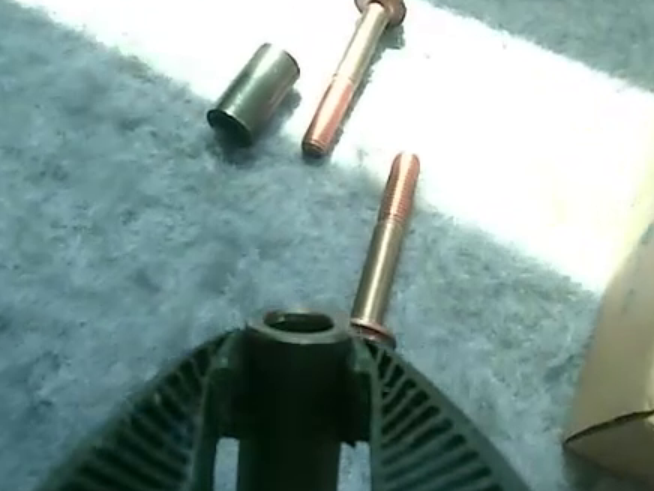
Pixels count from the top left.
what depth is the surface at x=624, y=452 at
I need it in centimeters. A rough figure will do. About 18 centimeters
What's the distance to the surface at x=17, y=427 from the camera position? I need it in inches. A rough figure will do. About 7 inches
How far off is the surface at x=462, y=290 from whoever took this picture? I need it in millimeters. About 214 millimeters
